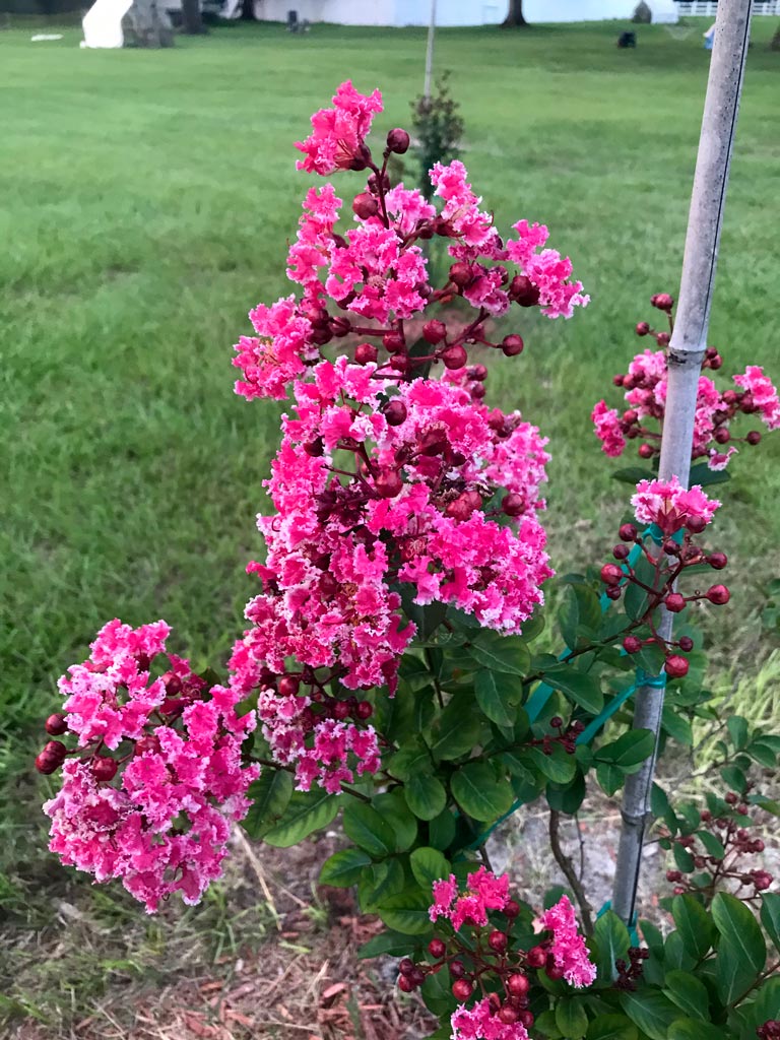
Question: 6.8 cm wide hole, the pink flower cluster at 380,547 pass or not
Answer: no

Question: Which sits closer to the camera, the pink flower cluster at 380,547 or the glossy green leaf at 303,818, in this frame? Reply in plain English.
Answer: Closer: the pink flower cluster

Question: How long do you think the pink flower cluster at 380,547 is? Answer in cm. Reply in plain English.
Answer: My estimate is 20.4 cm.

